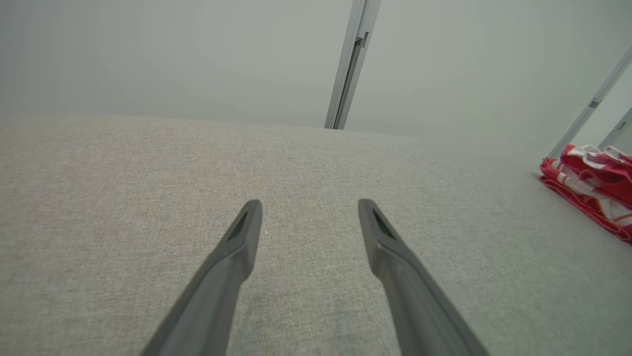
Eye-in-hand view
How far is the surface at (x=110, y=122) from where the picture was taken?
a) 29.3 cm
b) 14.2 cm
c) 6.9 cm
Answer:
a) 29.3 cm
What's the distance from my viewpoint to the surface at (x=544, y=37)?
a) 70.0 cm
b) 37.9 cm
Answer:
a) 70.0 cm
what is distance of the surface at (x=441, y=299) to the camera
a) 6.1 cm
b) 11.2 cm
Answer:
a) 6.1 cm
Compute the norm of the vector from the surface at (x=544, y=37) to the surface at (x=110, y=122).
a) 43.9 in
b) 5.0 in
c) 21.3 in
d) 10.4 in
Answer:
a) 43.9 in
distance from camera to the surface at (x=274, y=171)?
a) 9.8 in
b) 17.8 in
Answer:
a) 9.8 in
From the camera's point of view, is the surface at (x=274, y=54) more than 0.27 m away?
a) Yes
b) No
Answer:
a) Yes
